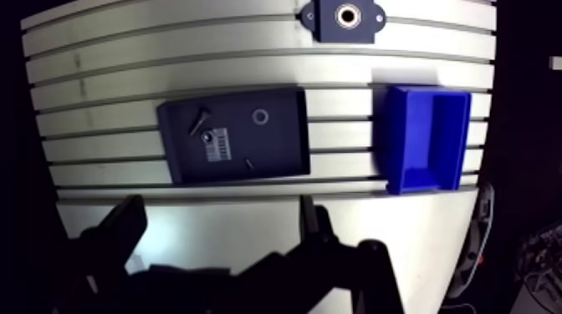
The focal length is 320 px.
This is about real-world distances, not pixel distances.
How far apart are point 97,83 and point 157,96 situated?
10.7cm

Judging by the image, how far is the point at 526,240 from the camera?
1669 mm

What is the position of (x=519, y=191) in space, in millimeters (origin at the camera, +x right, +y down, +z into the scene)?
(1490, 160, 1556)

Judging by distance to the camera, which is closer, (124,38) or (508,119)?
(124,38)

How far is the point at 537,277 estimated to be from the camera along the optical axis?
1.554m

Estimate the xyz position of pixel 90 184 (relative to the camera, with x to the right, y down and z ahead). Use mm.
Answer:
(-335, 33, 504)

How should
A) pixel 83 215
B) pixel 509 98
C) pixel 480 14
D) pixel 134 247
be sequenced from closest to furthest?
1. pixel 134 247
2. pixel 480 14
3. pixel 83 215
4. pixel 509 98

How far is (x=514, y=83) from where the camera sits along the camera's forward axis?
4.249 feet

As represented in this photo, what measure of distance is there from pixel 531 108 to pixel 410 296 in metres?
1.470

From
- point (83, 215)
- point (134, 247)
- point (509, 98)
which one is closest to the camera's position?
point (134, 247)

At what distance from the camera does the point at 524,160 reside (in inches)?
57.95

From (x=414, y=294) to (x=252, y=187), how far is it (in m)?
0.422

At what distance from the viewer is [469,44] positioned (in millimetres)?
411

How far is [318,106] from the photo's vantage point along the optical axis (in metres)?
0.455

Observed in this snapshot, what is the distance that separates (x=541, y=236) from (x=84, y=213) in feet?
8.218

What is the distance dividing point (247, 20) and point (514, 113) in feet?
5.325

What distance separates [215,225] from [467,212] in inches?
18.08

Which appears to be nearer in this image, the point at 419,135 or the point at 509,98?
the point at 419,135

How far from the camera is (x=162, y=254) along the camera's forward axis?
0.551 meters

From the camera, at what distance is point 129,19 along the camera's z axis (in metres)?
0.397

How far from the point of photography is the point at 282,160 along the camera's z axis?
483mm

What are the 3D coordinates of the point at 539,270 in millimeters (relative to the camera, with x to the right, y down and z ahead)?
(1822, 730, 1593)

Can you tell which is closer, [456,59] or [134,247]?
[134,247]
